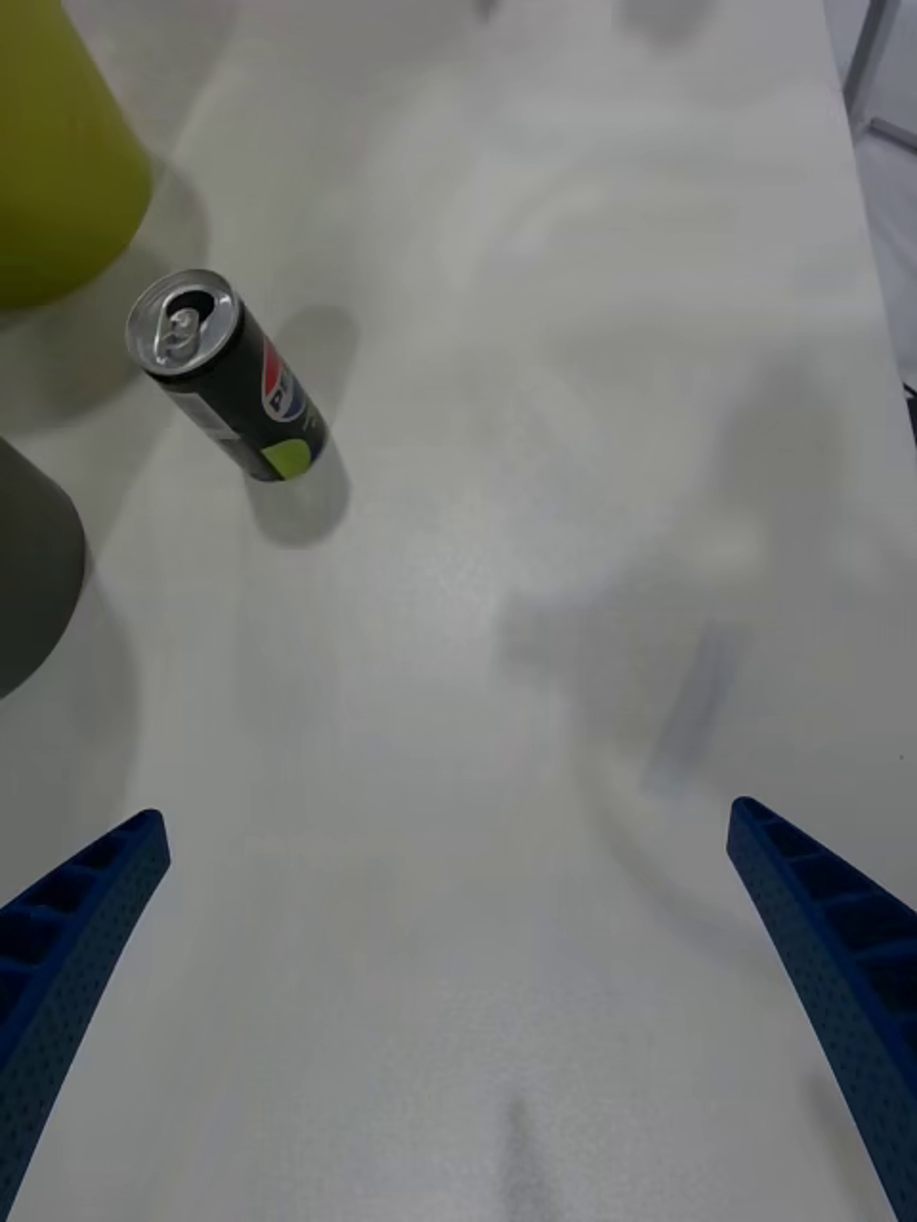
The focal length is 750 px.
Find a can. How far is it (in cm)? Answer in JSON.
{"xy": [199, 340], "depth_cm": 31.2}
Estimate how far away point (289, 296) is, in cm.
44.2
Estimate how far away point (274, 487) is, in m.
0.41
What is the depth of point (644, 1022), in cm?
29.5
